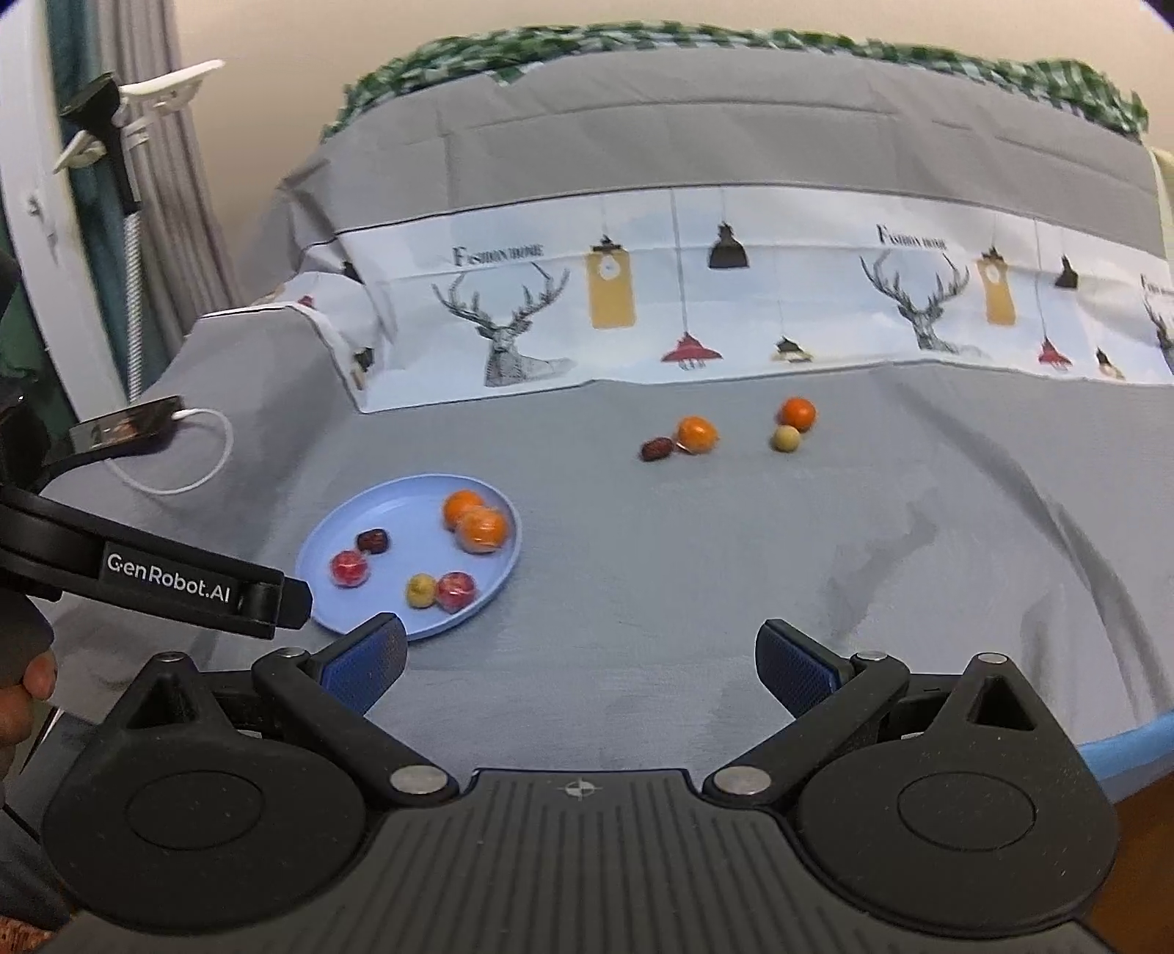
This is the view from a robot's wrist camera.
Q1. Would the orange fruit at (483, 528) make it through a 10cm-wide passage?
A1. Yes.

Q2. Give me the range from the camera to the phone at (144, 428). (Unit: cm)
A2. Around 37.7cm.

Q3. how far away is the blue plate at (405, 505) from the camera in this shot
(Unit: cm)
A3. Around 51.6cm.

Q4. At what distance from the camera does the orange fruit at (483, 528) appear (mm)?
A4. Around 449mm.

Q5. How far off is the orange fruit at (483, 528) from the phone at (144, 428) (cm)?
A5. Around 33.4cm.

